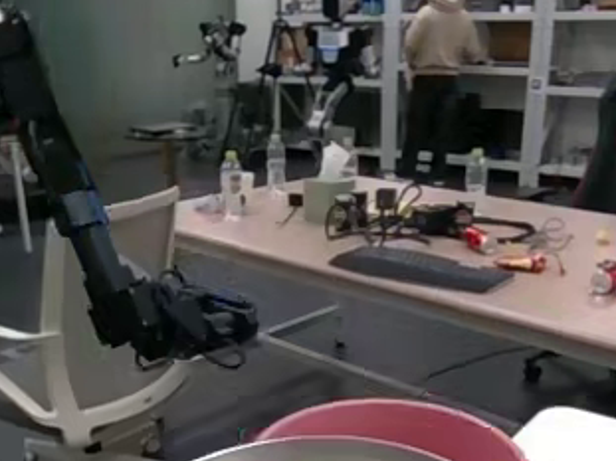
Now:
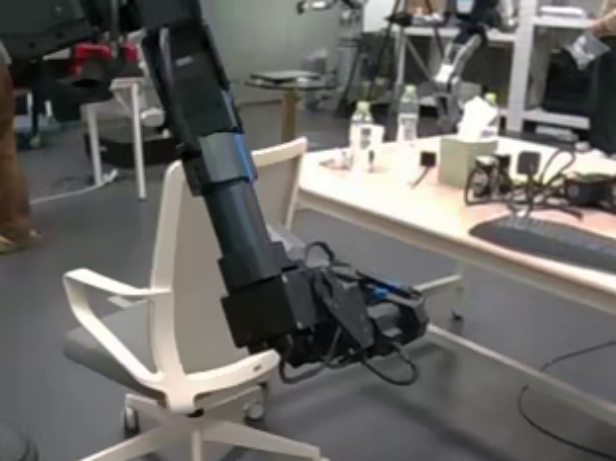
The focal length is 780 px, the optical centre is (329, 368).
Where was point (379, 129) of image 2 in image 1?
[249, 175]
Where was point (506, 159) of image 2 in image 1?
[362, 196]
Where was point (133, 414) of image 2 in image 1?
[33, 457]
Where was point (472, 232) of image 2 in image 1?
[332, 262]
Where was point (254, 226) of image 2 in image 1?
[108, 256]
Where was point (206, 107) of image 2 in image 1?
[66, 174]
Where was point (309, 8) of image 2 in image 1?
[185, 62]
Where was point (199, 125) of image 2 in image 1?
[61, 186]
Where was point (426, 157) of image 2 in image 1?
[294, 198]
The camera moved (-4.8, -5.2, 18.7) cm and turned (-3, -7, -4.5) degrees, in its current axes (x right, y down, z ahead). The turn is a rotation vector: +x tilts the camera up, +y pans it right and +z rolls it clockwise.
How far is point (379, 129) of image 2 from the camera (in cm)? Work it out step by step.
Match in image 1: (249, 175)
Lens distortion: small
Without the rotation = (249, 175) rotated by (3, 7, 4.5) degrees = (361, 130)
Shift in x = 361 - 379 = -18 px
Pixels from centre = 361 - 329 = 32 px
Depth = (focal length · move right - pixels from centre · move ahead) / shift = (780 · (-4.8) - 32 · 18.7) / (-18) = (-3744 - 598.4) / (-18) = -4342.4 / (-18) = 241.2 cm
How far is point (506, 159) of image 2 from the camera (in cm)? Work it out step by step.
Match in image 1: (362, 196)
Lens distortion: small
Without the rotation = (362, 196) rotated by (3, 7, 4.5) degrees = (475, 157)
Shift in x = 475 - 506 = -31 px
Pixels from centre = 475 - 329 = 146 px
Depth = (focal length · move right - pixels from centre · move ahead) / shift = (780 · (-4.8) - 146 · 18.7) / (-31) = (-3744 - 2730.2) / (-31) = -6474.2 / (-31) = 208.8 cm
